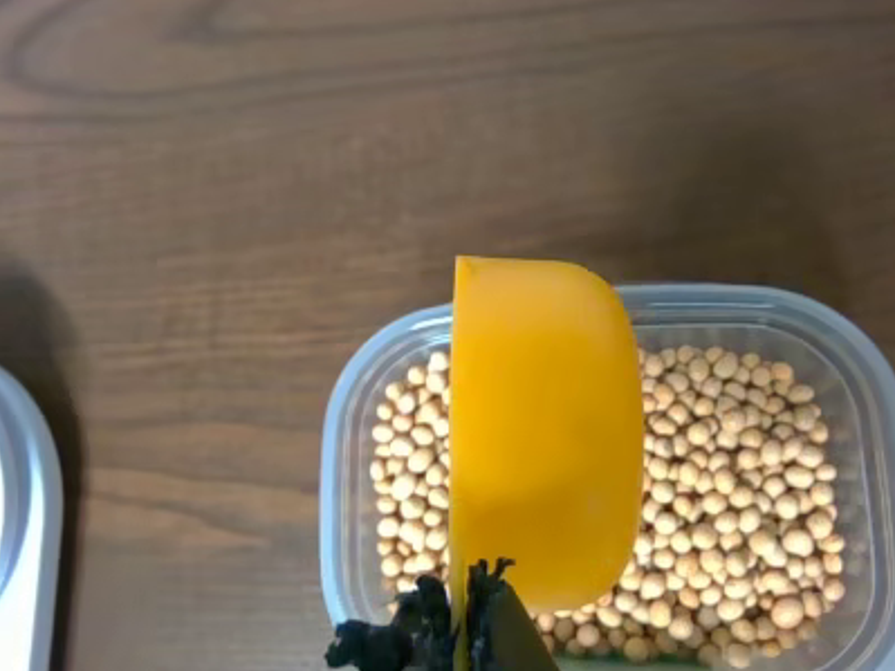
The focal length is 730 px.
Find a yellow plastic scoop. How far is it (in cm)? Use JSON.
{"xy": [546, 409], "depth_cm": 11.1}
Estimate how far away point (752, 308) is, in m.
0.20
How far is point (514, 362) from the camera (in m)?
0.11
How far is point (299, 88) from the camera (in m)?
0.33
